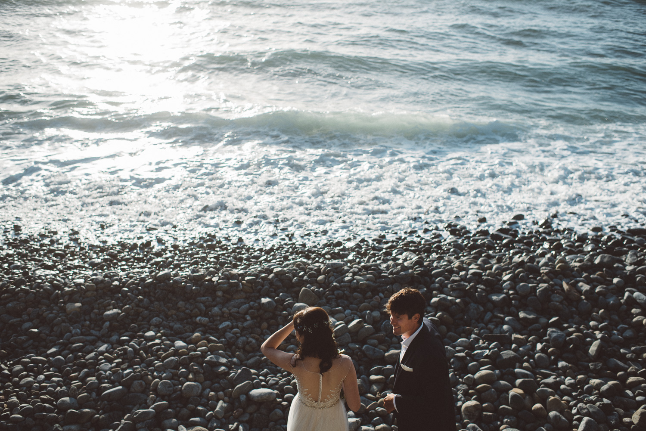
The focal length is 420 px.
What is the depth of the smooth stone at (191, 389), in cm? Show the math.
Endpoints: (181, 389), (201, 389)
Real size ≈ 22.5 cm
Size in the image = 201 - 181 = 20 px
Depth = focal length × real size / size in the image = 420 × 22.5 / 20 = 472.5 cm
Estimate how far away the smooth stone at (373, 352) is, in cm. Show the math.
Endpoints: (362, 348), (383, 357)
Real size ≈ 28.9 cm
Size in the image = √((383 - 362)² + (357 - 348)²) = 23 px
Depth = focal length × real size / size in the image = 420 × 28.9 / 23 = 527.7 cm
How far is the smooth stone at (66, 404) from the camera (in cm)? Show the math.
Endpoints: (56, 405), (77, 403)
Real size ≈ 22.2 cm
Size in the image = √((77 - 56)² + (405 - 403)²) = 21 px
Depth = focal length × real size / size in the image = 420 × 22.2 / 21 = 444.0 cm
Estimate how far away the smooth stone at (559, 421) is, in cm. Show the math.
Endpoints: (548, 413), (567, 428)
Real size ≈ 24.9 cm
Size in the image = √((567 - 548)² + (428 - 413)²) = 24 px
Depth = focal length × real size / size in the image = 420 × 24.9 / 24 = 435.8 cm
